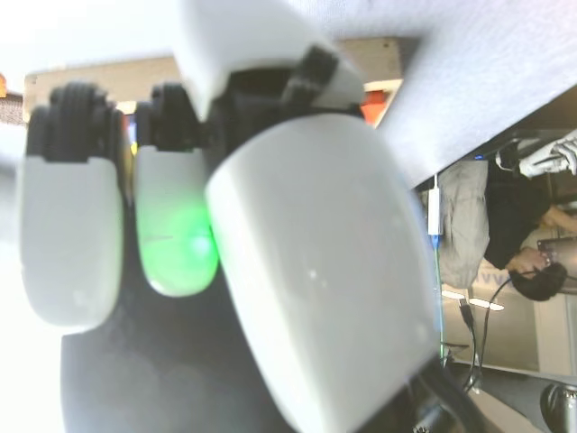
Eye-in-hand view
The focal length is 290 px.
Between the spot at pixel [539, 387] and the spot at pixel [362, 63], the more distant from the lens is the spot at pixel [539, 387].
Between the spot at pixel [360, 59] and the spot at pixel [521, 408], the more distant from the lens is the spot at pixel [521, 408].
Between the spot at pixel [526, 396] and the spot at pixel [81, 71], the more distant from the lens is the spot at pixel [526, 396].
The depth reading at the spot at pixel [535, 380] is 463 mm.
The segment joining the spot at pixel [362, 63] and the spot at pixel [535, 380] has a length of 596 mm.
